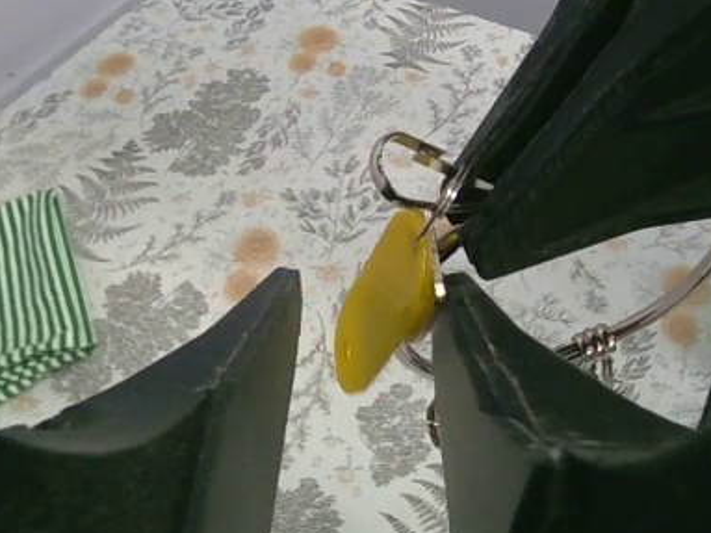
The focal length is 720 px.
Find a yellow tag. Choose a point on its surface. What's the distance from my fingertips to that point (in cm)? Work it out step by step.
Where the fingertips would meet: at (360, 288), depth ≈ 14.9 cm
Yellow tag: at (388, 307), depth ≈ 13.2 cm
Forward = object depth - fingertip depth = 13.2 - 14.9 = -1.7 cm
Right of the fingertips ≈ 0.6 cm
Down from the fingertips ≈ 0.1 cm
Straight-line distance = √(forward² + right² + down²) = √((-1.7)² + 0.6² + 0.1²) = 1.8 cm
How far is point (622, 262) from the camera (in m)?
0.598
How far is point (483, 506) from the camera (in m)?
0.090
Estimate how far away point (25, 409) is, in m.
0.531
